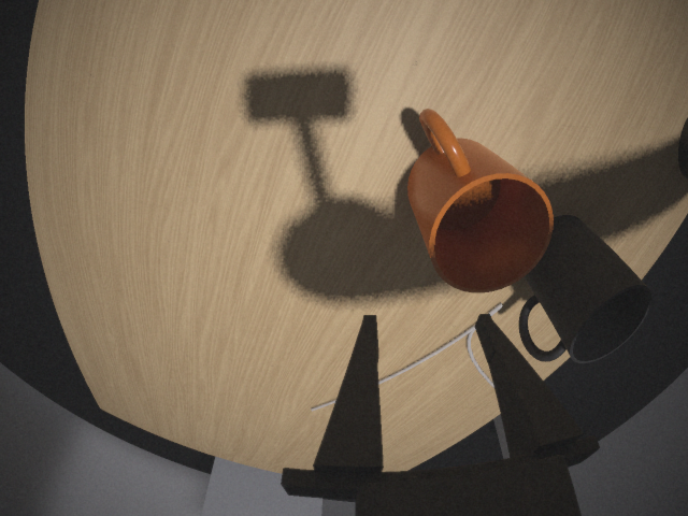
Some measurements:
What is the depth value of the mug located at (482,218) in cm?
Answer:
~24.8 centimeters.
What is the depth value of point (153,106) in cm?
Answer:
~20.1 centimeters.
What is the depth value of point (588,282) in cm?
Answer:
~18.2 centimeters.
